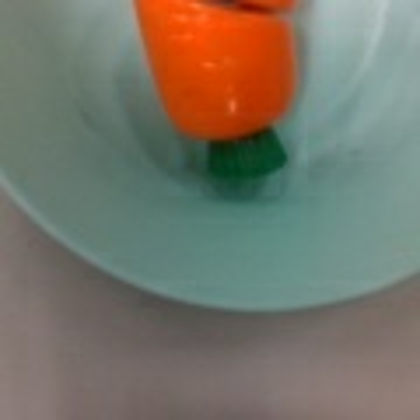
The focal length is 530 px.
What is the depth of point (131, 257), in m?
0.118
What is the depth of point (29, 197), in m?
0.108
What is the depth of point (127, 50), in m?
0.140
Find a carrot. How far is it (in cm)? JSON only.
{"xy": [222, 75], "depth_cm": 11.4}
